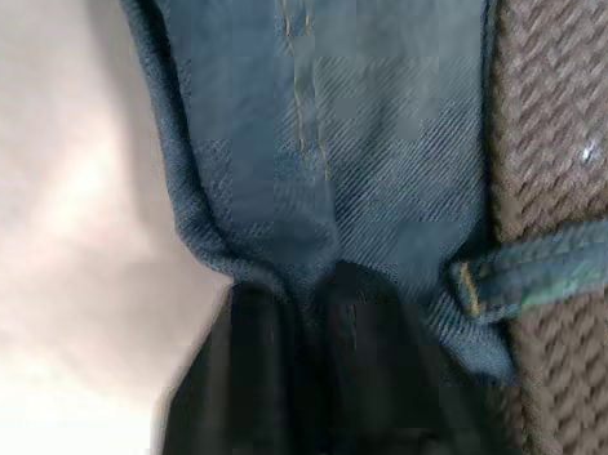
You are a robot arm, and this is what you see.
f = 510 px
At what distance from the camera does point [526, 145] appear in centimeters? Number only. Answer: 10.1
At what distance from the camera does point [240, 12] appear in centimeters? Number only. Answer: 7.8
At what distance from the camera does point [67, 309] appear in centimeters? Number only. Answer: 10.7
At what distance from the camera does point [127, 246] appear in centimeters? Number only. Answer: 10.6
At what distance from the camera does point [129, 199] appear in centimeters? Number only. Answer: 10.3
At what distance from the camera does point [199, 0] appear in centimeters? Number only. Answer: 7.5
i need the depth for point [171, 404]
(Unit: centimeters) Number only. Answer: 6.4
